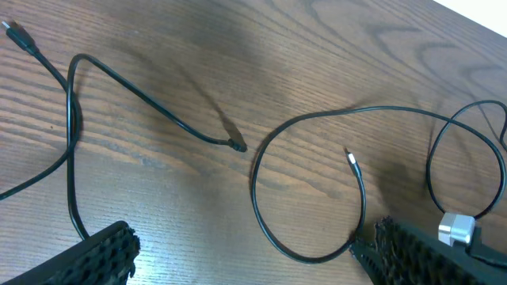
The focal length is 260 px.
To line the gripper up with the black USB plug at (17, 32), it should move 21.5 cm to the left and 6.0 cm up.
